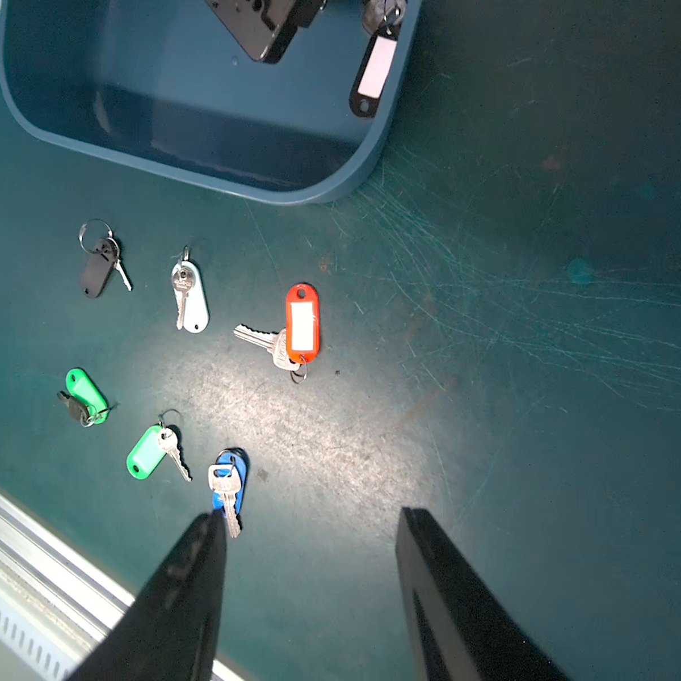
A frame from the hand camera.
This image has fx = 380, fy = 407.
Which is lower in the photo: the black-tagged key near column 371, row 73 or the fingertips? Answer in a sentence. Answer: In the photo, the fingertips appear lower than the black-tagged key near column 371, row 73.
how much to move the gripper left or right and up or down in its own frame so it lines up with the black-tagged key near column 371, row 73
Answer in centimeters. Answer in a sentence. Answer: In the gripper's frame, pointing the fingers straight at the black-tagged key near column 371, row 73 calls for a shift of 3.5 cm to the right and 11.3 cm up.
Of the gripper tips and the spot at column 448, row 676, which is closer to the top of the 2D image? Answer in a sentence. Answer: The gripper tips are nearer the top of the 2D image than the spot at column 448, row 676.
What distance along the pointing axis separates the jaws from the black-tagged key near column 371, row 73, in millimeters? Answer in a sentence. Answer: Depth-wise, along the approach, the black-tagged key near column 371, row 73 lies in front of the fingers by 199 mm.
